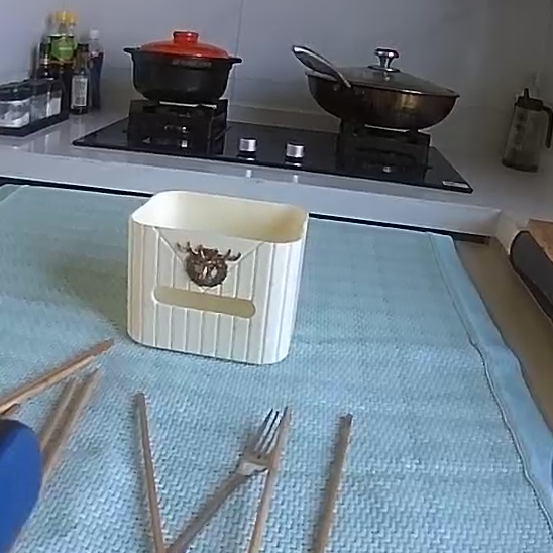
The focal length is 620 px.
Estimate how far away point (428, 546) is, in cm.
37.8
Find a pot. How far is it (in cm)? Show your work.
Location: (190, 71)
Endpoints: (133, 67), (231, 67)
Size in pixels = 231 − 133 = 98 px
True size ≈ 20.6 cm
Distance from the camera = focal length × true size ÷ size in pixels = 620 × 20.6 ÷ 98 = 130.3 cm
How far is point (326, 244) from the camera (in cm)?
92.1
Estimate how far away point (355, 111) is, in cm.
118.5
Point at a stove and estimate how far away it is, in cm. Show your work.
Location: (155, 126)
Endpoints: (120, 120), (445, 159)
Size in pixels = √((445 − 120)² + (159 − 120)²) = 327 px
True size ≈ 71.7 cm
Distance from the camera = focal length × true size ÷ size in pixels = 620 × 71.7 ÷ 327 = 135.9 cm
